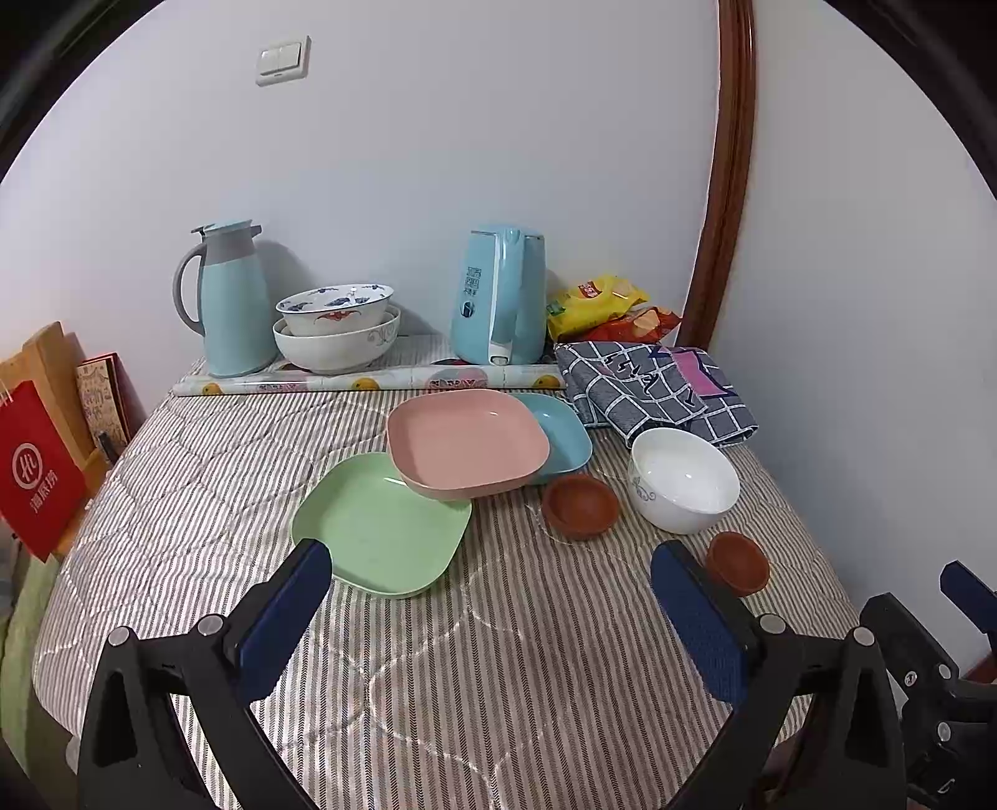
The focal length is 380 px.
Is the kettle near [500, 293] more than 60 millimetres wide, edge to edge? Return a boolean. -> true
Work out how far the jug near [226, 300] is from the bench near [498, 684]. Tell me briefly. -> Estimated: 585 millimetres.
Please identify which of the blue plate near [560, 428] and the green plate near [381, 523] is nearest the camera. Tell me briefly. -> Looks like the green plate.
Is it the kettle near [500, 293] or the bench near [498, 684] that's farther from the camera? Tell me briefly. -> Farther: the kettle
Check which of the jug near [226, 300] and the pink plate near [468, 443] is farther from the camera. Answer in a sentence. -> The jug is more distant.
